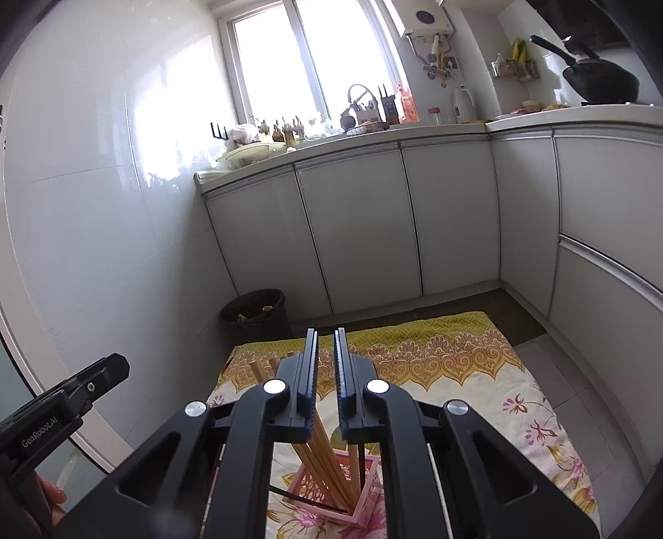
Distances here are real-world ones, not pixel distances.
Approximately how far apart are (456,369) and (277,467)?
1.105 feet

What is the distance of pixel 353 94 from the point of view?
1278 millimetres

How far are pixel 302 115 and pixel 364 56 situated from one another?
60.0 cm

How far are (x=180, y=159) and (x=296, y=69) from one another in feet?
3.525

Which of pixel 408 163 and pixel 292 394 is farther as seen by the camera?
pixel 408 163

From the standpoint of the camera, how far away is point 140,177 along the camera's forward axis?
585mm

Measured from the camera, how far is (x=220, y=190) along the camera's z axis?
0.929 metres

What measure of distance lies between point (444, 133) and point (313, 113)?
2.956 ft

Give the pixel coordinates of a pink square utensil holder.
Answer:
(365, 499)

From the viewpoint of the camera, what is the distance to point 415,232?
0.954 meters

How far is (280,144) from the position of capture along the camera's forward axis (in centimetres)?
114.8

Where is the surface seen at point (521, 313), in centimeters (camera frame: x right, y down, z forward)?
(83.1, 16.5, 85.4)

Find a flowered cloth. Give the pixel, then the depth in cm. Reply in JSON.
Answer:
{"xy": [477, 398], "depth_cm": 32.0}

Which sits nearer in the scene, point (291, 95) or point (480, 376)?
point (480, 376)

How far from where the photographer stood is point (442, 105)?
1.150 m

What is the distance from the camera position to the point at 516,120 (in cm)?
54.5

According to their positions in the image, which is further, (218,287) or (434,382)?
(218,287)

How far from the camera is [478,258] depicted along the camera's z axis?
98.0 cm

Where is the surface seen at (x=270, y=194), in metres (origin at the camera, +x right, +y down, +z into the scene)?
(-0.213, -0.305, 0.929)
